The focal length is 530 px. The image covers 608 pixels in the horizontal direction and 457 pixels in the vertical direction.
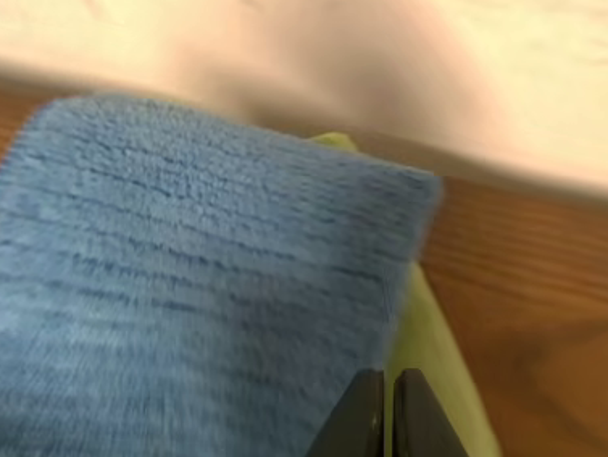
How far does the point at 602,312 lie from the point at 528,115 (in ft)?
0.389

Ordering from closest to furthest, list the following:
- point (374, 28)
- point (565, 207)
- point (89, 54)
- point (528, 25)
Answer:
1. point (528, 25)
2. point (374, 28)
3. point (565, 207)
4. point (89, 54)

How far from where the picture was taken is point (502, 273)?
272 mm

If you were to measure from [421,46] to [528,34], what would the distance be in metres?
0.054

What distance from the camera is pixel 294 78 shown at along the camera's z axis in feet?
0.985

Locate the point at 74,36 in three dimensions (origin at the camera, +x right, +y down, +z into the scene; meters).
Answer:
(-0.124, -0.106, 0.306)

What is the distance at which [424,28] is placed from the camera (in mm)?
254

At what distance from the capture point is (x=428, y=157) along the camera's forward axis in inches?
12.74

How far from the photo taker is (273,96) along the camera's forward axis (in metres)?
0.314

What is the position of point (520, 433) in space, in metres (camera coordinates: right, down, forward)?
(0.104, 0.099, 0.241)

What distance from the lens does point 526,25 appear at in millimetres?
239

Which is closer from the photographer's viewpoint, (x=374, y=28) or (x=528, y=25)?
(x=528, y=25)

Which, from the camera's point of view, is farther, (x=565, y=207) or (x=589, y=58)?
(x=565, y=207)

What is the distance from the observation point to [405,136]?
0.321 metres

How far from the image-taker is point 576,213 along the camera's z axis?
28.9cm

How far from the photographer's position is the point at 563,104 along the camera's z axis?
0.899 ft

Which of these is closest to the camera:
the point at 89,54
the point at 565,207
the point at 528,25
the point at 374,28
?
the point at 528,25

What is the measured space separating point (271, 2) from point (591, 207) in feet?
0.702

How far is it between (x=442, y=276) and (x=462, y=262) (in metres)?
0.014

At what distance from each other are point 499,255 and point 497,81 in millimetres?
96

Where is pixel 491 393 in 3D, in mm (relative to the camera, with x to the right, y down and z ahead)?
(92, 81, 249)

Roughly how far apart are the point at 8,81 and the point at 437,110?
237 mm
